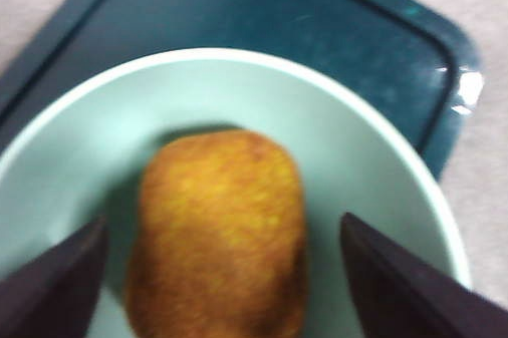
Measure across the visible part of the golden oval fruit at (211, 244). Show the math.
Physical span ≈ 4.9 cm
Opposite edges: (134, 244), (305, 244)
Span in pixels = 305 − 134 = 171 px
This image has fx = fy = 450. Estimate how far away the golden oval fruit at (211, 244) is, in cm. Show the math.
Depth = focal length × physical span ÷ span in pixels = 450 × 4.9 ÷ 171 = 12.9 cm
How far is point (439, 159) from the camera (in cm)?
18.0
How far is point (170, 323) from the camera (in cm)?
11.8
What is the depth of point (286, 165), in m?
0.139
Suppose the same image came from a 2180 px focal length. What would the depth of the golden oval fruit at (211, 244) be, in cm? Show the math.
Depth = focal length × physical span ÷ span in pixels = 2180 × 4.9 ÷ 171 = 62.5 cm
